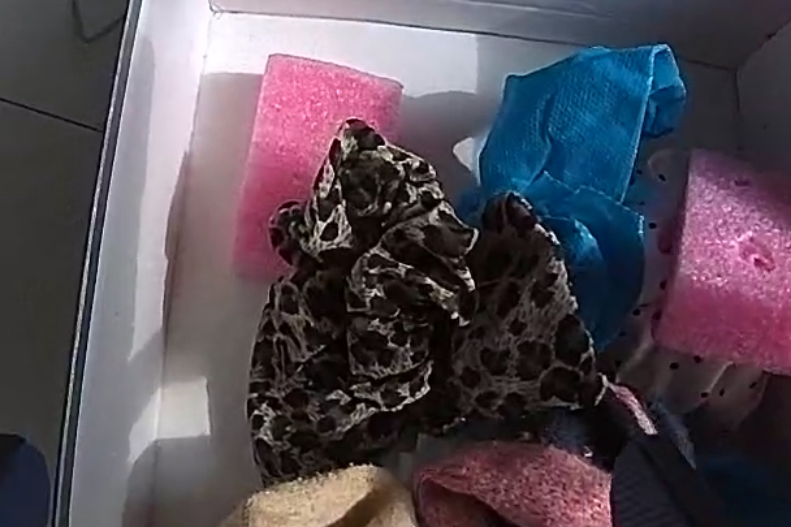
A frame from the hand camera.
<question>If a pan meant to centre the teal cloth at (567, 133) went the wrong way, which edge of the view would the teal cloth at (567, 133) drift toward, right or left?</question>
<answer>right</answer>
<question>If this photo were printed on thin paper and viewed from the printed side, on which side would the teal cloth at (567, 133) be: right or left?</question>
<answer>right</answer>
